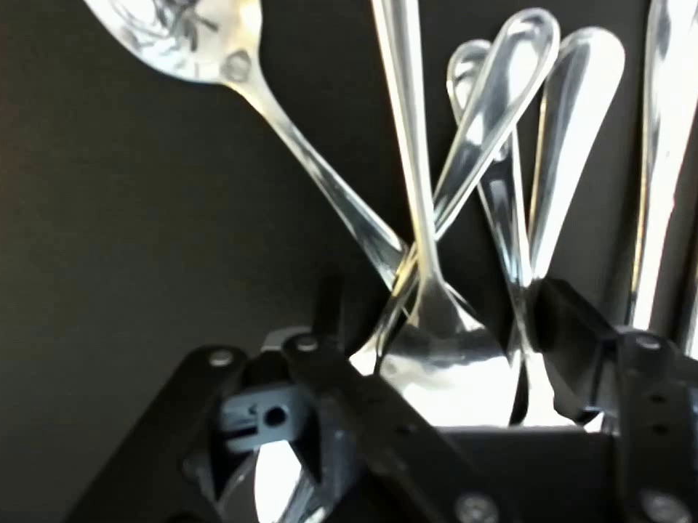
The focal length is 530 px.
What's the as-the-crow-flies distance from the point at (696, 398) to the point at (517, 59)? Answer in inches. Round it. About 4 inches, straight-line.
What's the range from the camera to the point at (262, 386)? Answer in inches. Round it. Around 5 inches.
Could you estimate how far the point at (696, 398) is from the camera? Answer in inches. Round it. 4 inches from the camera.
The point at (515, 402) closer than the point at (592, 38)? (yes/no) no
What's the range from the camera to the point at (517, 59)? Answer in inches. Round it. 6 inches or so.
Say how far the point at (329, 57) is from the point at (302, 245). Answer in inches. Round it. Around 2 inches.
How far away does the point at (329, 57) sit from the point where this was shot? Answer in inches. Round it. The camera is 6 inches from the point at (329, 57).
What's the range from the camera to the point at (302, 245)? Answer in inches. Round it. That's 6 inches.
